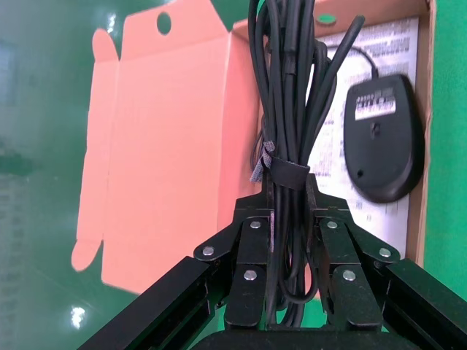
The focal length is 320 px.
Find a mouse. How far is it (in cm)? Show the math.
Location: (384, 139)
Endpoints: (383, 76), (383, 203)
Size in the image = 203 - 76 = 127 px
Actual size ~ 9.2 cm
Depth = focal length * actual size / size in the image = 320 * 9.2 / 127 = 23.2 cm
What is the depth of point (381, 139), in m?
0.227
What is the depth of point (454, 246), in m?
0.231
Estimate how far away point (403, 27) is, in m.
0.250
